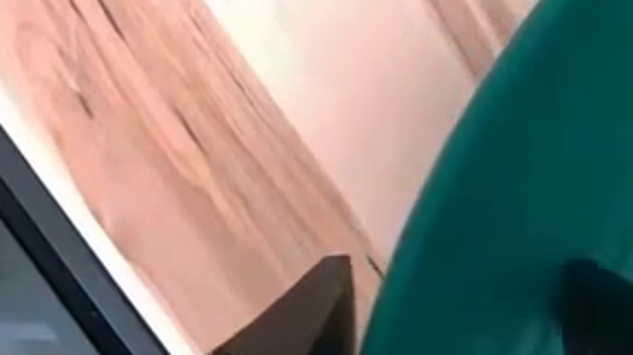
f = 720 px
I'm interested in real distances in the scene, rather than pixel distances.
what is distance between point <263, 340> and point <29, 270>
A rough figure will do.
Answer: 4 in
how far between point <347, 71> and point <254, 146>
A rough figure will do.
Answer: 1 in
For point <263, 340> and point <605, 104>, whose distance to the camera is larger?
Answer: point <605, 104>
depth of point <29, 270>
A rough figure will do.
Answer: 6 in
